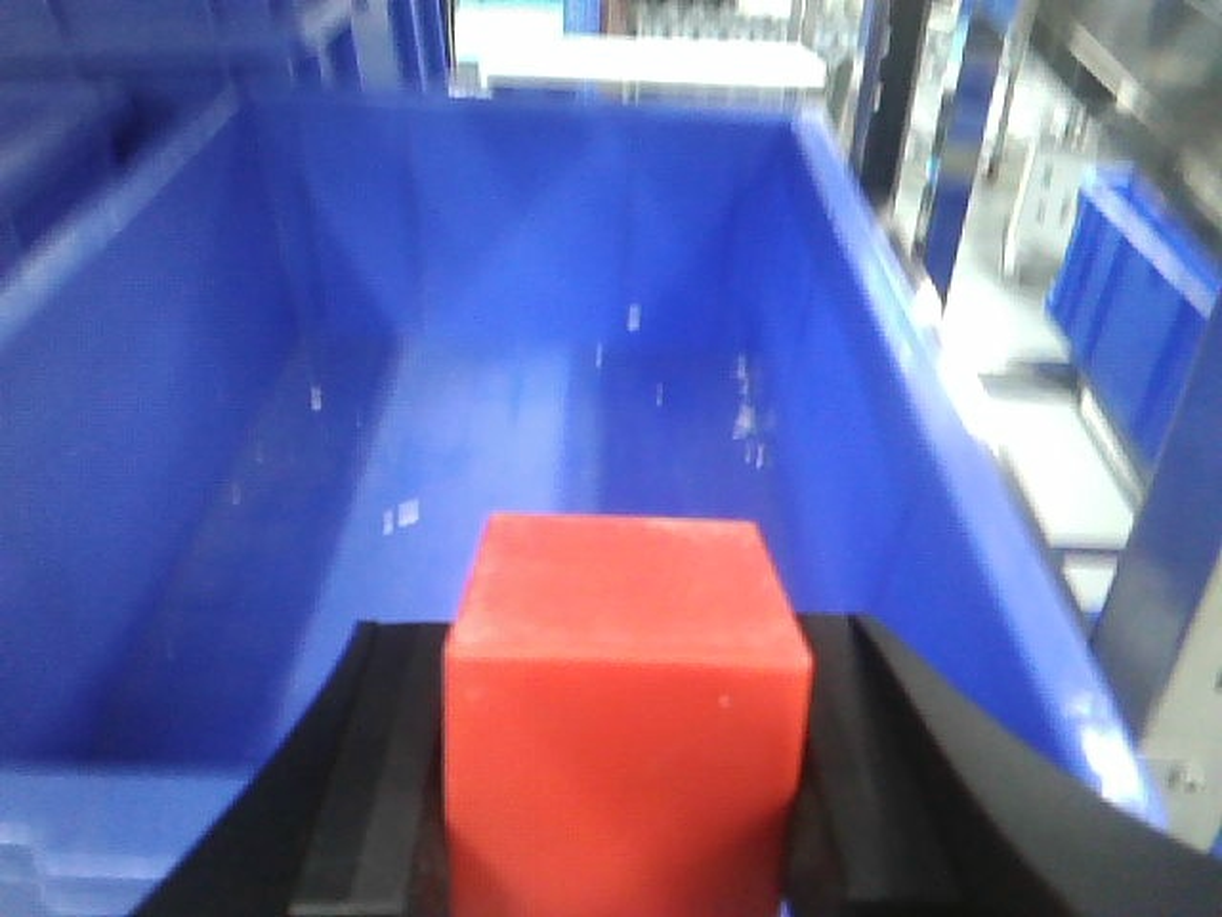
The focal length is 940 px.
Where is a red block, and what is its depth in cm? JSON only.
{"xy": [631, 667], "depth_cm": 8.8}
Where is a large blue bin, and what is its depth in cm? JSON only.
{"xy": [358, 325], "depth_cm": 65.6}
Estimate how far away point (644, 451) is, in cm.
57.3
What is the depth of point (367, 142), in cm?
58.4
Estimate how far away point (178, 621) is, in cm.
45.1
